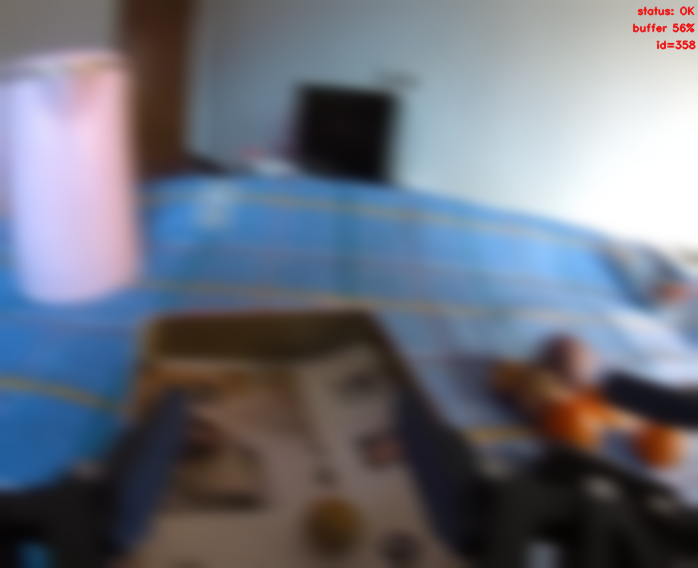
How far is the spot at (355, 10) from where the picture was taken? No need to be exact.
179 centimeters
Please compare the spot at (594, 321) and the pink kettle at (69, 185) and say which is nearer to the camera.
the pink kettle at (69, 185)
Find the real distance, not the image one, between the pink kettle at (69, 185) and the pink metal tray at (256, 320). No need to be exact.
19 centimeters
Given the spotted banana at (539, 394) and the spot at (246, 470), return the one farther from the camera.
the spotted banana at (539, 394)
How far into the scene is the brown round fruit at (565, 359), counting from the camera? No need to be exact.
26 centimeters
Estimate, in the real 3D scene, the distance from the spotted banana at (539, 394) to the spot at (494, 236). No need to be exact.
29 centimeters
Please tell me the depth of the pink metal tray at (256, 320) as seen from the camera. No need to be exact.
24 centimeters
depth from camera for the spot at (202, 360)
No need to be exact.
25 centimeters
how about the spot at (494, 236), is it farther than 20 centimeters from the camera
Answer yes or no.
yes
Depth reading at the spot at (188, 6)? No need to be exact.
323 centimeters
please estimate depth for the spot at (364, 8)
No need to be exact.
173 centimeters
